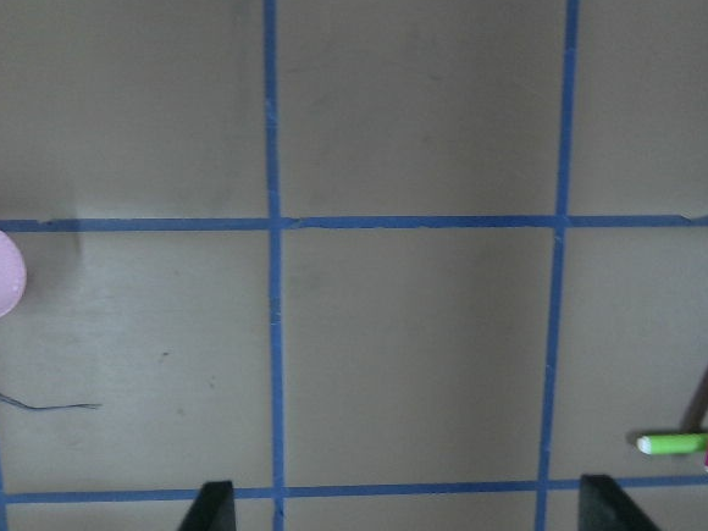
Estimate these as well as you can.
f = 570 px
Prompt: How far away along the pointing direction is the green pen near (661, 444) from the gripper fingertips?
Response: Around 330 millimeters forward.

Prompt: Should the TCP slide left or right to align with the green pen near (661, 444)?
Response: It's right for the green pen near (661, 444).

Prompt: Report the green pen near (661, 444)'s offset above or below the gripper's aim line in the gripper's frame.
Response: You'd move 119 millimeters down.

